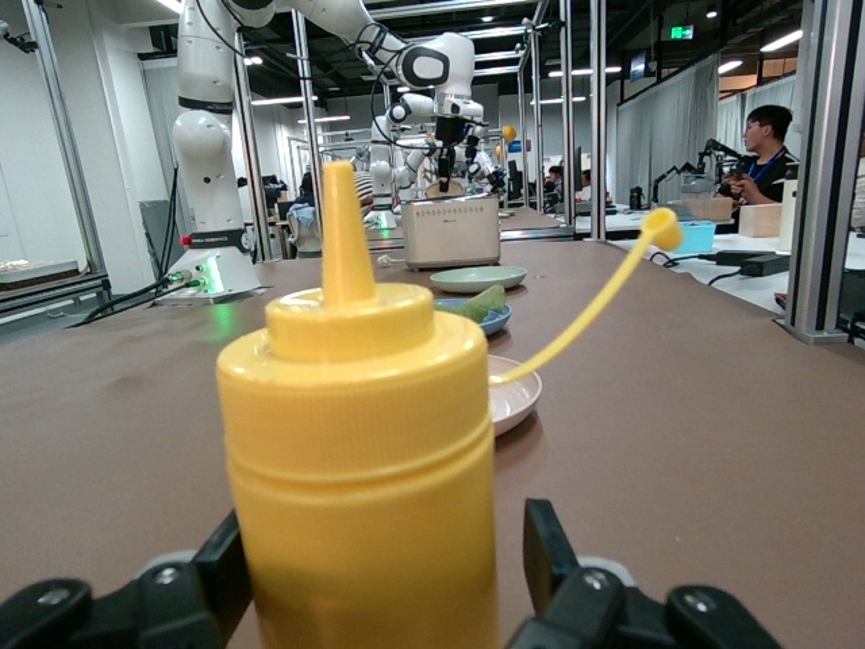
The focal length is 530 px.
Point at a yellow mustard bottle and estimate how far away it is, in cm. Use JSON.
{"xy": [356, 399], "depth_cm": 9.3}
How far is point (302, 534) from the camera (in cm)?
9.8
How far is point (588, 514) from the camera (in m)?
0.314
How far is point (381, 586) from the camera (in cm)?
10.2
